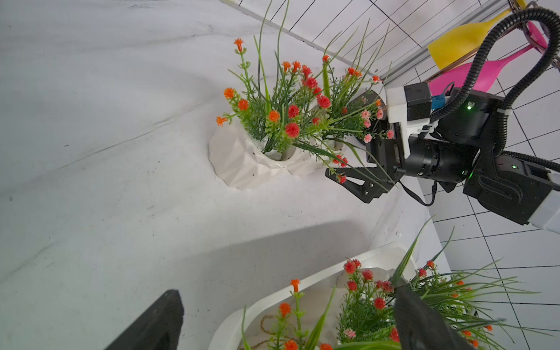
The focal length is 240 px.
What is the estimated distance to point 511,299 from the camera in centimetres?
61.6

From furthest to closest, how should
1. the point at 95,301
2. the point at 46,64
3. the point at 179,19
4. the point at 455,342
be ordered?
the point at 179,19 → the point at 46,64 → the point at 95,301 → the point at 455,342

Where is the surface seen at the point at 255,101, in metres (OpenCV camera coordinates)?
(-0.019, -0.056, 0.190)

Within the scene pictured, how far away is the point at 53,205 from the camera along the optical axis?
0.626 feet

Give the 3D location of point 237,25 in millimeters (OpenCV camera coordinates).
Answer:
(-74, -243, 402)

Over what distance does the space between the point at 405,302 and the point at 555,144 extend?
783 millimetres

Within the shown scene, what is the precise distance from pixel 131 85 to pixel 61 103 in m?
0.064

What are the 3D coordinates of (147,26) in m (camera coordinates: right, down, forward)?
(-0.166, -0.176, 0.293)

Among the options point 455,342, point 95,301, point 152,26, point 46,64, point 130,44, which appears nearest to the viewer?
point 455,342

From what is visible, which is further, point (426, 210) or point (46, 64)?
point (426, 210)

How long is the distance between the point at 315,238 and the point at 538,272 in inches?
25.08

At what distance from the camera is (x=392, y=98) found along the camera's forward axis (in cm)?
27.2

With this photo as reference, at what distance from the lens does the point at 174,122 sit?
27.6 centimetres

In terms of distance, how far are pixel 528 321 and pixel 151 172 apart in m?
0.906

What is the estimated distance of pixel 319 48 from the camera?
1.957 ft

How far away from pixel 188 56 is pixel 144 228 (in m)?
0.219

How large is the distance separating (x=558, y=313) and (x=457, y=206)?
0.966ft

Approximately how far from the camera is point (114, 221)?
8.35 inches

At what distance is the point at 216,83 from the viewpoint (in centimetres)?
33.5

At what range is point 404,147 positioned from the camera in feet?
1.006

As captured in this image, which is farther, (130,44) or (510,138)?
(510,138)

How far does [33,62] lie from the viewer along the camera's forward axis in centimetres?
20.9

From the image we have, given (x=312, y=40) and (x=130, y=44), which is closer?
(x=130, y=44)
